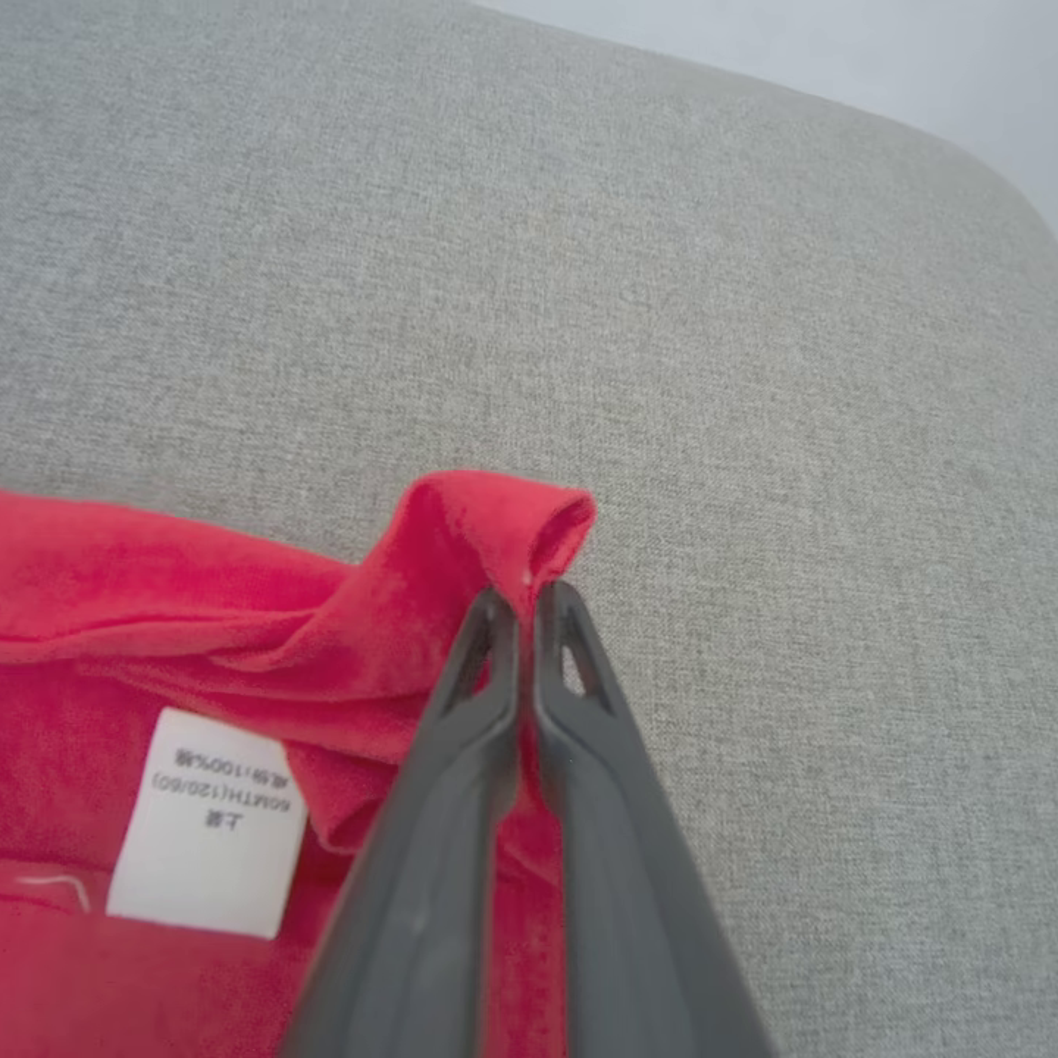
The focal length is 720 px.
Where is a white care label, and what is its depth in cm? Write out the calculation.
Location: (215, 832)
Edge pixels: (188, 926), (243, 732)
Size in pixels = sqrt((243 - 188)^2 + (926 - 732)^2) = 202 px
Real size ≈ 3.1 cm
Depth = focal length * real size / size in pixels = 720 * 3.1 / 202 = 11.0 cm
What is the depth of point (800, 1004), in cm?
14.6
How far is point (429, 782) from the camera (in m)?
0.069
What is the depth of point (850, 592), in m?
0.191
